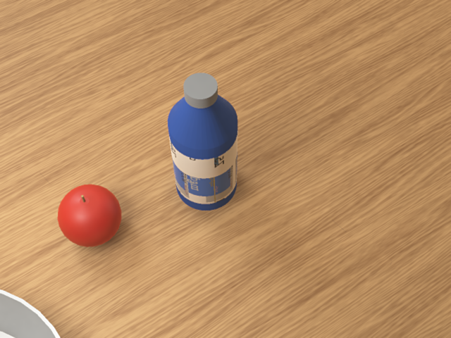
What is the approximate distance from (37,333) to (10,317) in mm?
33

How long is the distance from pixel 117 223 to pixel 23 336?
137 millimetres

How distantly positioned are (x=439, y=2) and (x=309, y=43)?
0.624ft

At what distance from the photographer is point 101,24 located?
2.770 ft

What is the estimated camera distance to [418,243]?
0.675 m

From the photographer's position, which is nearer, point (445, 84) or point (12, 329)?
point (12, 329)

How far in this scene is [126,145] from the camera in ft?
2.437

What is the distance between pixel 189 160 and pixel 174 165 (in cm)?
4.3

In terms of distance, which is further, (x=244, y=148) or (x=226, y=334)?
(x=244, y=148)

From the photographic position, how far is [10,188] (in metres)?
0.714

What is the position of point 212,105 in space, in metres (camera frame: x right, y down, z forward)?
(-0.012, -0.057, 0.582)

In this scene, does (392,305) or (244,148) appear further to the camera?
(244,148)

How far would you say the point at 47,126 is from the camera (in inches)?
29.84

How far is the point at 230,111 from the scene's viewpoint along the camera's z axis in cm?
60.6

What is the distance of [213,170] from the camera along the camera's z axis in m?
0.632

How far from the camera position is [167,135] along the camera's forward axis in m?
0.750

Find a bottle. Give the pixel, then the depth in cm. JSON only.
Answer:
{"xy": [204, 144], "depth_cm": 59.6}

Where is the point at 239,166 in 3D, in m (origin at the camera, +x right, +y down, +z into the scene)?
(0.015, -0.003, 0.727)
